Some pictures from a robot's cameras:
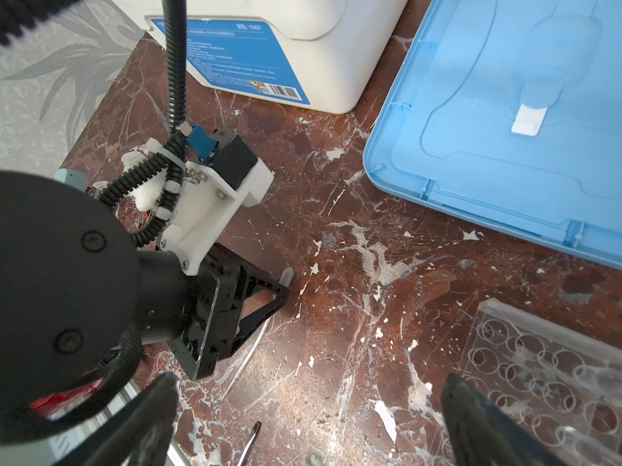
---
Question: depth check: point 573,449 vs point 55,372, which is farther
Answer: point 573,449

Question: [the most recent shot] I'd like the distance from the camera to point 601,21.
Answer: 0.233 meters

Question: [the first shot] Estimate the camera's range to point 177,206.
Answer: 0.165 meters

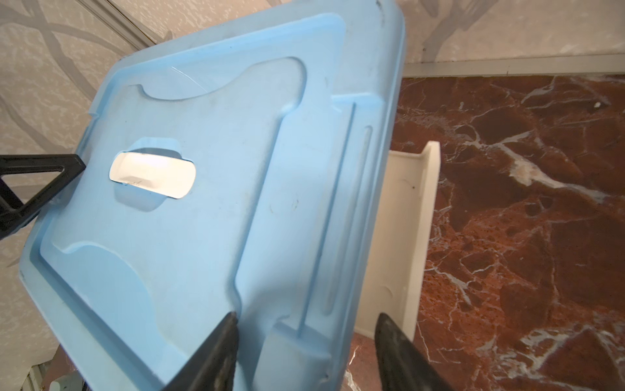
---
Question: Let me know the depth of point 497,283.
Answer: 0.198 meters

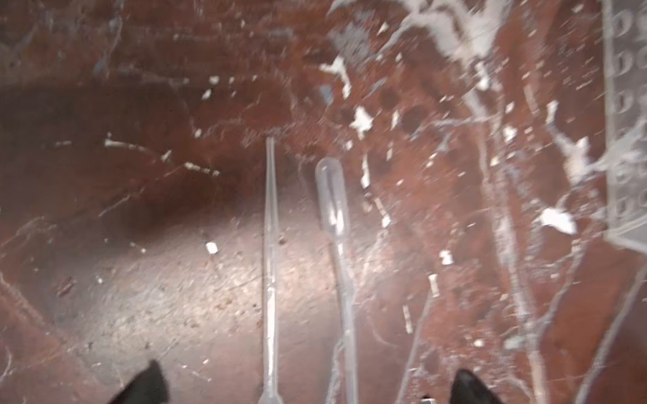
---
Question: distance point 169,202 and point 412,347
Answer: 0.140 meters

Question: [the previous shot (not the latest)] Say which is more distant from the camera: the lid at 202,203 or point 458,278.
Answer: point 458,278

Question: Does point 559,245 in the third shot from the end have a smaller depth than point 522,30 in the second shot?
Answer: yes

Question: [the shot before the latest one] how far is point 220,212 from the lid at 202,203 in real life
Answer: 0.017 meters

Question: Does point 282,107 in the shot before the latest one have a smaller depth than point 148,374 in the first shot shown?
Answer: yes

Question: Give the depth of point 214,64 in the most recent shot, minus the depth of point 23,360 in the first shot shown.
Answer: 0.075 meters

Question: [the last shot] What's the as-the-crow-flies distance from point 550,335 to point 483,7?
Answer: 0.181 meters

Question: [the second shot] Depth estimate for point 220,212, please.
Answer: 0.121 meters

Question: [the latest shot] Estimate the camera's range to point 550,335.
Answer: 0.236 meters

